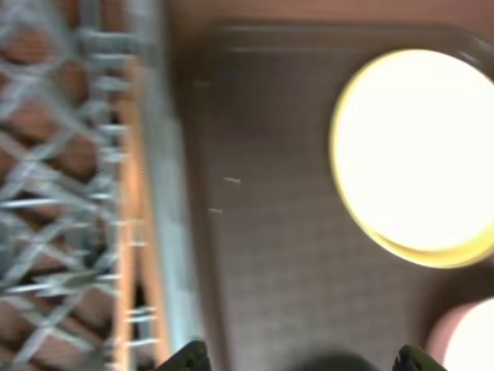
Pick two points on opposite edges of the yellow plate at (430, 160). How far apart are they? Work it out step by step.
Physical size ≈ 18.7 cm
Opposite edges: (430, 50), (430, 265)
Size in the image = 265 − 50 = 215 px
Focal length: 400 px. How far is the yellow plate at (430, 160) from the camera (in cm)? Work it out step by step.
Depth = focal length × physical size ÷ size in the image = 400 × 18.7 ÷ 215 = 34.8 cm
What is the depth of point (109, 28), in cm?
28.6
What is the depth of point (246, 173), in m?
0.311
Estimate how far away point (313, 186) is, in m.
0.326
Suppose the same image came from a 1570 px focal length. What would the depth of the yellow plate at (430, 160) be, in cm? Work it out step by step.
Depth = focal length × physical size ÷ size in the image = 1570 × 18.7 ÷ 215 = 136.6 cm
